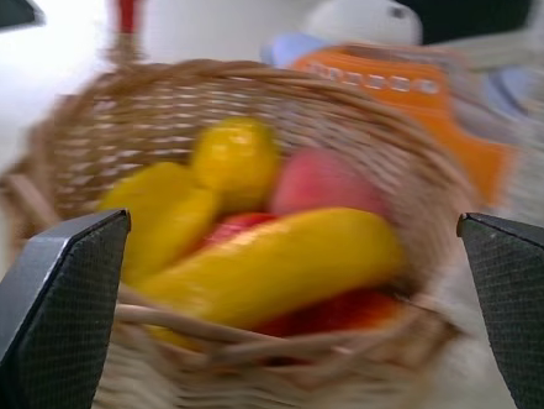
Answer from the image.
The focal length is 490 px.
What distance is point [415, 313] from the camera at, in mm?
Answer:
Roughly 144 millimetres.
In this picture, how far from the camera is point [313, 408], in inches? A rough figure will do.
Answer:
Roughly 5 inches.
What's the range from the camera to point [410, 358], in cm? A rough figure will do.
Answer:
Roughly 14 centimetres.
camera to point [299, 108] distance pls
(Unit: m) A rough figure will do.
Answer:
Roughly 0.28 metres.
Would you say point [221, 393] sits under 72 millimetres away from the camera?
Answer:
No.
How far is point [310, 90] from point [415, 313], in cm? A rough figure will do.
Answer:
Roughly 16 centimetres.
